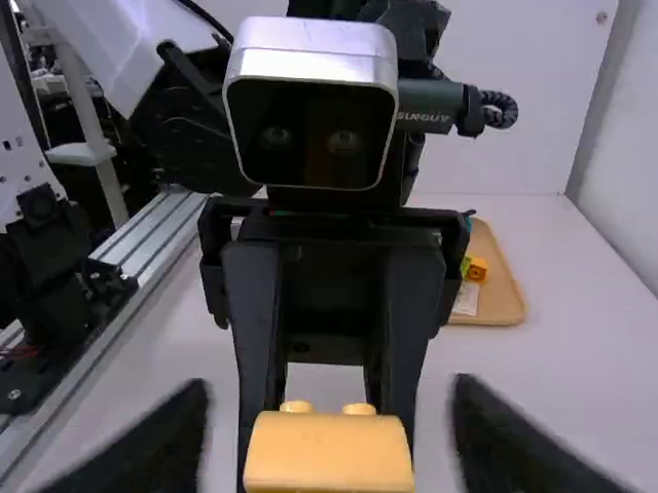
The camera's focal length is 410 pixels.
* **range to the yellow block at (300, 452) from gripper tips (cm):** 1.9
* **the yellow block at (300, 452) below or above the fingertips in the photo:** below
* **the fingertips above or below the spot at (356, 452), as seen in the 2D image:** above
